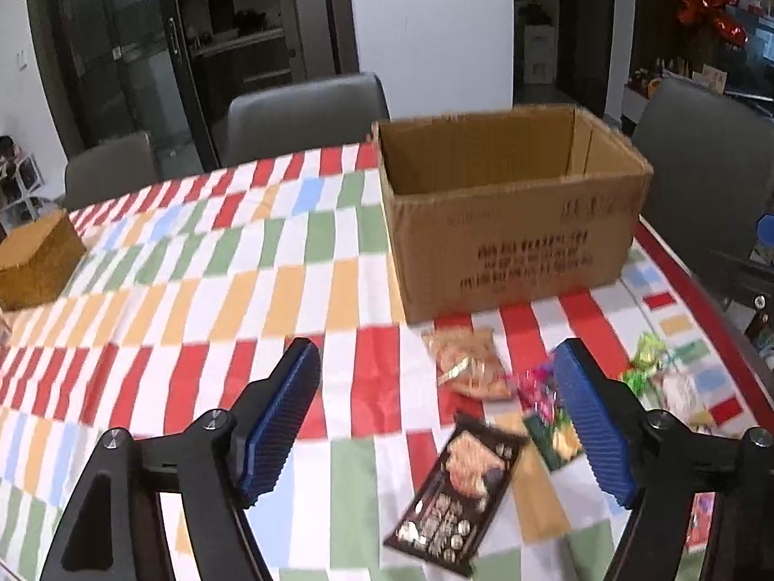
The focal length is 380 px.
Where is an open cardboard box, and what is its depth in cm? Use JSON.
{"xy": [510, 217], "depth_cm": 29.6}
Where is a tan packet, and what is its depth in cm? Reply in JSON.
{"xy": [470, 361], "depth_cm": 28.4}
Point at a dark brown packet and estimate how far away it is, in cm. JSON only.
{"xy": [460, 490], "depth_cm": 22.8}
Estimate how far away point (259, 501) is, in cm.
22.7
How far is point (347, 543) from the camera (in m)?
0.206
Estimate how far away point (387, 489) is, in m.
0.242
